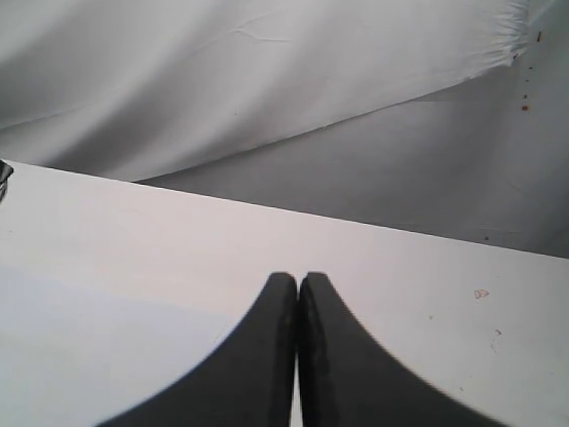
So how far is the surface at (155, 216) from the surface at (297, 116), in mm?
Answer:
373 mm.
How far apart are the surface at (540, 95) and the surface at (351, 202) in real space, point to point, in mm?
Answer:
377 mm.
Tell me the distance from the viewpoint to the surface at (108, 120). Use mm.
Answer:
1062 mm.
